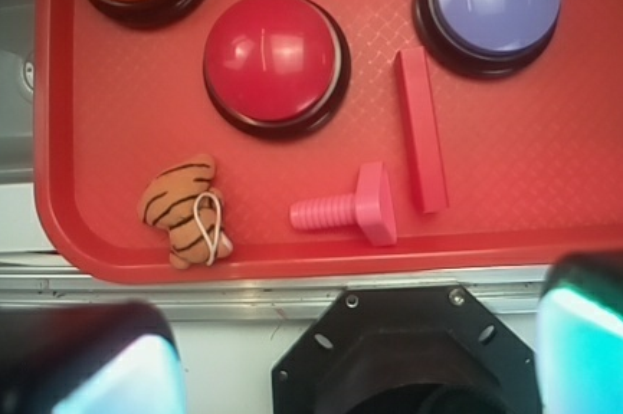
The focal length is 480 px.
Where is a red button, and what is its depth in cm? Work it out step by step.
Position in the image: (274, 59)
Endpoints: (203, 63), (347, 63)
Size in the image = 347 − 203 = 144 px
Actual size ≈ 8.1 cm
Depth = focal length × actual size / size in the image = 480 × 8.1 / 144 = 27.0 cm
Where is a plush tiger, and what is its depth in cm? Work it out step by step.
Position in the image: (186, 209)
Endpoints: (173, 167), (193, 265)
Size in the image = √((193 − 173)² + (265 − 167)²) = 100 px
Actual size ≈ 5.6 cm
Depth = focal length × actual size / size in the image = 480 × 5.6 / 100 = 26.9 cm
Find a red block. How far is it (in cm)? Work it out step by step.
Position in the image: (420, 127)
Endpoints: (409, 47), (434, 214)
Size in the image = √((434 − 409)² + (214 − 47)²) = 169 px
Actual size ≈ 9.4 cm
Depth = focal length × actual size / size in the image = 480 × 9.4 / 169 = 26.7 cm
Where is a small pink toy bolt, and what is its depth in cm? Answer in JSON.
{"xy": [347, 209], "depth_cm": 26.8}
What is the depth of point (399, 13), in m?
0.296
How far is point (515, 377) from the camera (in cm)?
26.4
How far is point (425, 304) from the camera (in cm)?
27.1
